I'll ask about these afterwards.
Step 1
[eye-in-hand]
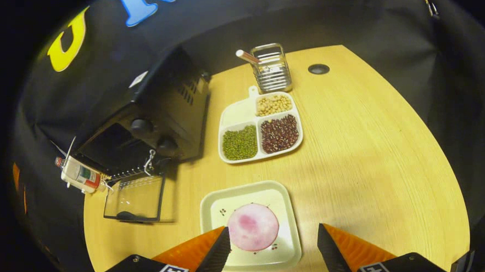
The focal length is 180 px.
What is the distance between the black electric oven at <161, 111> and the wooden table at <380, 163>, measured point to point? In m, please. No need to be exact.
0.37 m
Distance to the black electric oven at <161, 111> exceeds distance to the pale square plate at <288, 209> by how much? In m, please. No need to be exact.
0.03 m
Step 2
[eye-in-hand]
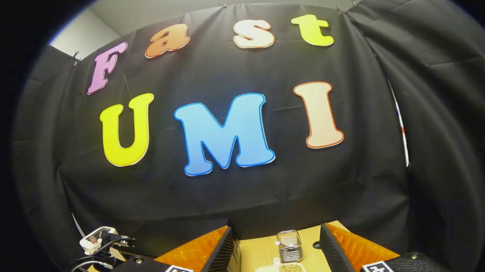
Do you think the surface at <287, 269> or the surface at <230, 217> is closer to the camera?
The surface at <287, 269>
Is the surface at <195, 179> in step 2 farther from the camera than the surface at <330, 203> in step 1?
Yep
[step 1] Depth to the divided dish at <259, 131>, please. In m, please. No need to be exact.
0.34 m
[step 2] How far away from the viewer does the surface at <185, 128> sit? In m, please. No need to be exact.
0.63 m
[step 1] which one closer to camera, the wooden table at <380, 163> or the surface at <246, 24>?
The wooden table at <380, 163>
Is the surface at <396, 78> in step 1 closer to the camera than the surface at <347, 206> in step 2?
Yep
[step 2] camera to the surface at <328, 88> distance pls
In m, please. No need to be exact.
0.63 m
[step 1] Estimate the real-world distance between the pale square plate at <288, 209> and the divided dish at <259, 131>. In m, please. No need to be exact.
0.18 m
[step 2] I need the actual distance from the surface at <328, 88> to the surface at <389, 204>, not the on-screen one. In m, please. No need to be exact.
0.66 m
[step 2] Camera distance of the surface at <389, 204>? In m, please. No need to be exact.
0.53 m
